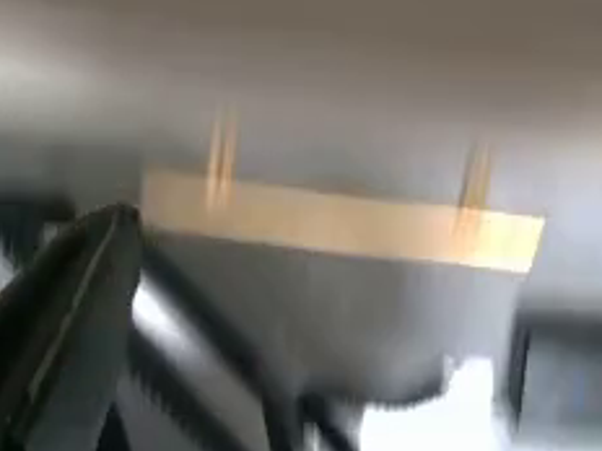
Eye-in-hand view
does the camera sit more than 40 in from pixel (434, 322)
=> No
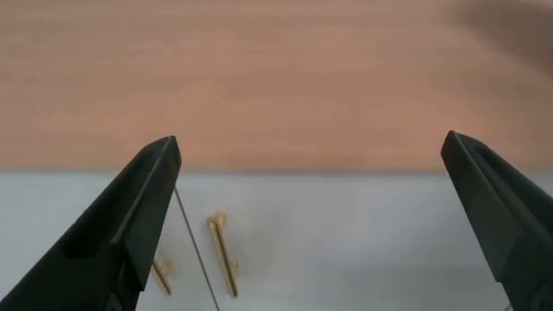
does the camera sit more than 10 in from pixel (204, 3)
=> Yes
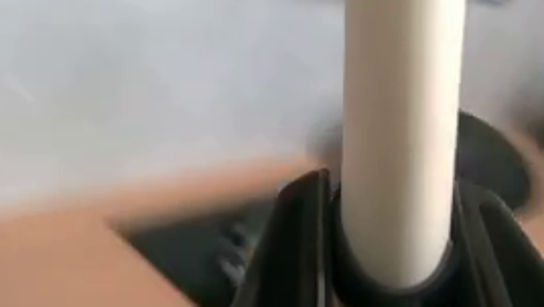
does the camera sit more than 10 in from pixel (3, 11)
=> Yes
